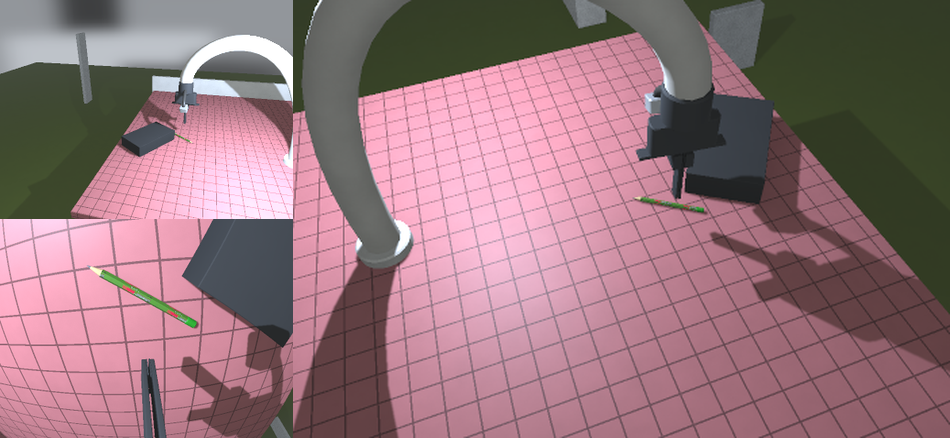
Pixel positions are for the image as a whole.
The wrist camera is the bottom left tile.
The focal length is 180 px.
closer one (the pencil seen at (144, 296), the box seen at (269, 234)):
The box
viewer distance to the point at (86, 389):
23.4 cm
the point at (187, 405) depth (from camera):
25.7 cm
